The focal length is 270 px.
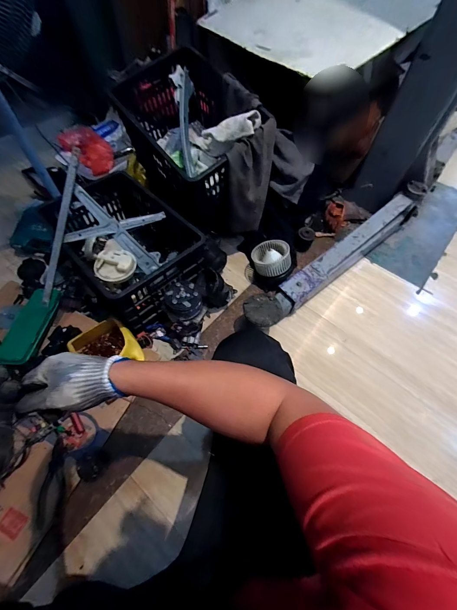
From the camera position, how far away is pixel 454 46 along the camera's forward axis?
84.8 centimetres

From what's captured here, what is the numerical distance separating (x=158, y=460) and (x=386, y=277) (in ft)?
3.65

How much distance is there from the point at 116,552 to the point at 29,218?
45.41 inches

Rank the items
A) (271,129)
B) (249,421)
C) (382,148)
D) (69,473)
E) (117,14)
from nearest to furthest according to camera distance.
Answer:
(249,421), (69,473), (271,129), (382,148), (117,14)

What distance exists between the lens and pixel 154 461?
76.0 centimetres

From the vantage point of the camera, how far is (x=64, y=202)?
0.78 m

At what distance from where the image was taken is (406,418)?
884 millimetres

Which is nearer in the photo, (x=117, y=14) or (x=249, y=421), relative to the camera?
(x=249, y=421)

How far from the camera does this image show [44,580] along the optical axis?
62.6 centimetres

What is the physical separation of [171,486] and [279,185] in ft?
3.52

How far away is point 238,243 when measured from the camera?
1249 millimetres

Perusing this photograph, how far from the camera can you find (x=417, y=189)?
1.16 metres

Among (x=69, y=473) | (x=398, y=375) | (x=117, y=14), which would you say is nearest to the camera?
(x=69, y=473)

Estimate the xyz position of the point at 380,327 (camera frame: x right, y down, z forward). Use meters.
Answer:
(0.602, 0.090, 1.073)

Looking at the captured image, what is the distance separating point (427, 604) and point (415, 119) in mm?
1382

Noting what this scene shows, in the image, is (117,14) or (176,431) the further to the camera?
(117,14)

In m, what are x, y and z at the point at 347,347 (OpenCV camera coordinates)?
(0.437, 0.155, 0.997)

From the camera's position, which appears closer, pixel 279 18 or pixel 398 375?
pixel 398 375

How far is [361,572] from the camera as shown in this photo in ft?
0.51

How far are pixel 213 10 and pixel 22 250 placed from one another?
140.0 centimetres

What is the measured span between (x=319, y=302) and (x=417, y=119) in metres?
0.78

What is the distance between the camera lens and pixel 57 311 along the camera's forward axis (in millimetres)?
939

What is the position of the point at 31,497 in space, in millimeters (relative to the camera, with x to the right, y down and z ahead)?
(-502, 490, 690)
